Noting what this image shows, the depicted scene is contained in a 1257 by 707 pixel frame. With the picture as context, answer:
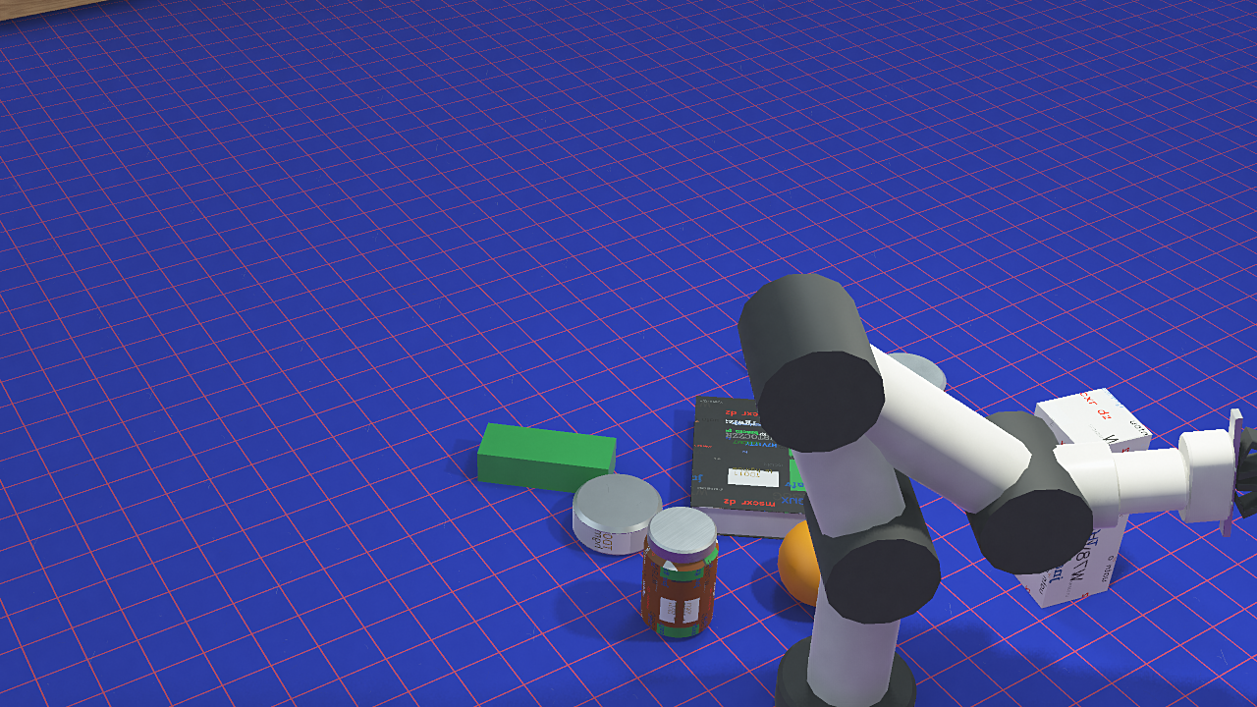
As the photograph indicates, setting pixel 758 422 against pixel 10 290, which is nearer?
pixel 758 422

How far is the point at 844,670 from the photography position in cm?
125.3

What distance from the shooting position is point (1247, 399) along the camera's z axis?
1.701 m

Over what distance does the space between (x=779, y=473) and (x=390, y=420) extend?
0.410 meters

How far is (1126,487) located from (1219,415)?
53.7 centimetres

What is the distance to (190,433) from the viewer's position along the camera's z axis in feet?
5.232

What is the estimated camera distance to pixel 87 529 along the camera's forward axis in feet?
4.833

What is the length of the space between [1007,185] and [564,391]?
0.746 metres

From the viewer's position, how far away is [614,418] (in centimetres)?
163.7

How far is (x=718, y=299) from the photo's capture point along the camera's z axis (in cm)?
182.9

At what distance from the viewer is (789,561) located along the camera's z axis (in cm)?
139.0

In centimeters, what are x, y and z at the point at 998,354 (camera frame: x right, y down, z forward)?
(41.5, 0.2, 175.4)

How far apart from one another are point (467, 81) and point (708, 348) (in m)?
0.733

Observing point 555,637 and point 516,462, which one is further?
point 516,462

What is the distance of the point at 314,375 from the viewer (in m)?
1.682

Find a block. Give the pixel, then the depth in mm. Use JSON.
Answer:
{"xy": [543, 458], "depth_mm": 1526}

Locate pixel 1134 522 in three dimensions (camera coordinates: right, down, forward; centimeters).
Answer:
(49.5, 16.6, 152.9)

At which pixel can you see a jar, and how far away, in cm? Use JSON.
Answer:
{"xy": [679, 571], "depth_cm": 133.0}
